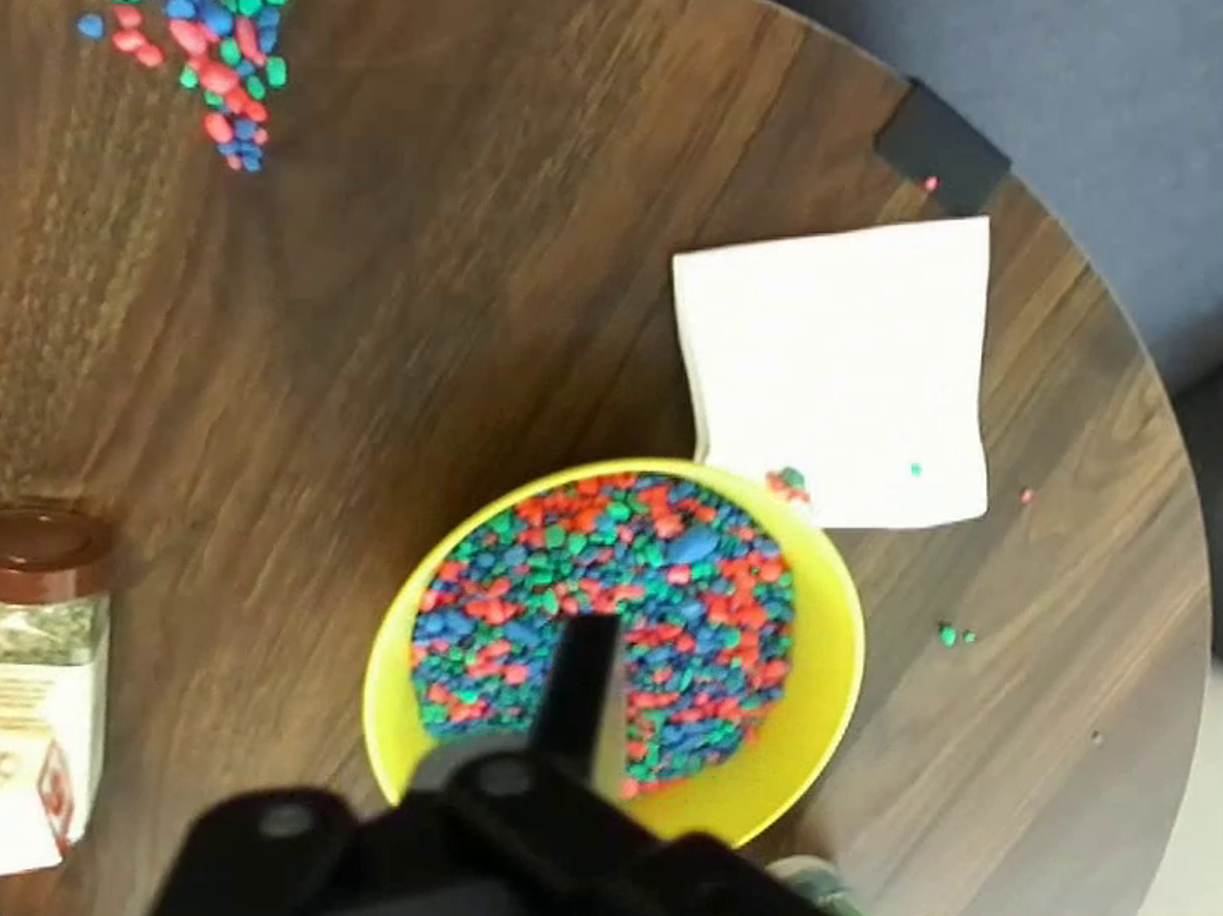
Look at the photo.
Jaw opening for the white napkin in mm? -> Just about 115 mm.
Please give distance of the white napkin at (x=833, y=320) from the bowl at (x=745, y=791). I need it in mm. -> It's about 183 mm.
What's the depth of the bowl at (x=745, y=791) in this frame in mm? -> The bowl at (x=745, y=791) sits about 473 mm away.
